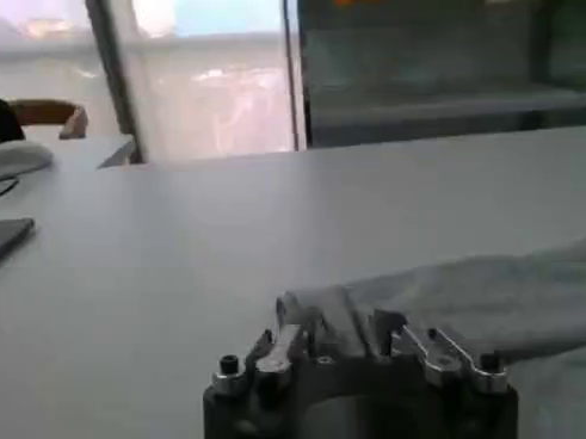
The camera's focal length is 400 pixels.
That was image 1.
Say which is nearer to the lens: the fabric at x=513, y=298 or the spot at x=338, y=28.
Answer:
the fabric at x=513, y=298
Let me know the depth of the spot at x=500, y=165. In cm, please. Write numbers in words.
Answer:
fifty centimetres
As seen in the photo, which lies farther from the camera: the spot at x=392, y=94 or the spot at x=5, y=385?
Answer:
the spot at x=392, y=94
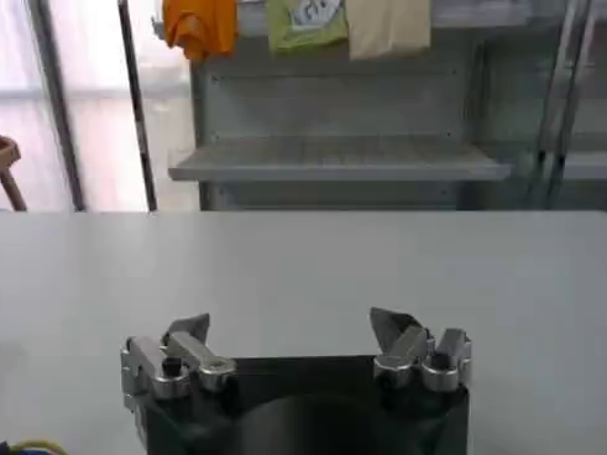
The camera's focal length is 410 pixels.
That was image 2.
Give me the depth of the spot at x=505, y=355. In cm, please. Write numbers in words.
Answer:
twenty-nine centimetres
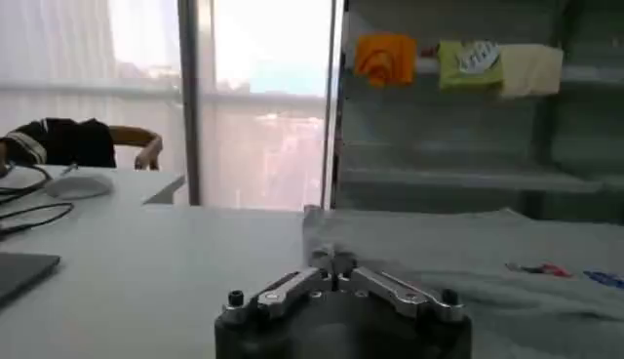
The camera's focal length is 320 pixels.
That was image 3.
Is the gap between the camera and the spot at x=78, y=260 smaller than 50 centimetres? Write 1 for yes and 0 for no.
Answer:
1
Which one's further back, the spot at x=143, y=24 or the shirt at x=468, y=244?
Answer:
the spot at x=143, y=24
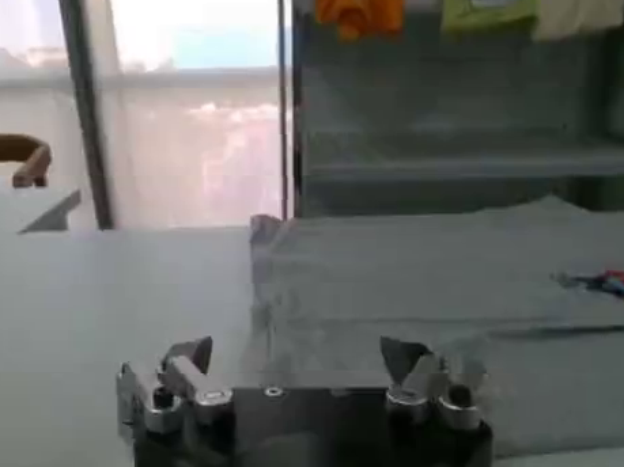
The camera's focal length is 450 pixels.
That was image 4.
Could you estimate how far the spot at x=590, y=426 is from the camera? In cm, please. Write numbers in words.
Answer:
twenty-four centimetres
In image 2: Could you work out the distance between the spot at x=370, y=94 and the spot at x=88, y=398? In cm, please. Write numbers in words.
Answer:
one hundred twenty-nine centimetres
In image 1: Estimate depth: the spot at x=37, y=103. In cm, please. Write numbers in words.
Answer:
one hundred fifty-three centimetres
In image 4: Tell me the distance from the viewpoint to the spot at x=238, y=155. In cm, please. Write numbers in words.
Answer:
one hundred sixty centimetres
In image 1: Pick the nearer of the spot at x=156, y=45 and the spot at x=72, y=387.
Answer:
the spot at x=72, y=387
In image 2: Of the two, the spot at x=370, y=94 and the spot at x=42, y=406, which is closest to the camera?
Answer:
the spot at x=42, y=406
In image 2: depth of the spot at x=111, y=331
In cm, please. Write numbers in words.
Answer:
thirty-two centimetres
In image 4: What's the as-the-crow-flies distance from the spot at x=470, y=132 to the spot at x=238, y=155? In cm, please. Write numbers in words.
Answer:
seventy-seven centimetres
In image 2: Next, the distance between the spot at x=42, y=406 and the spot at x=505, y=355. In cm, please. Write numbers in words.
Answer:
thirty-one centimetres
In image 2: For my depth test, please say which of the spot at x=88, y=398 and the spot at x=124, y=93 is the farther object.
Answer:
the spot at x=124, y=93
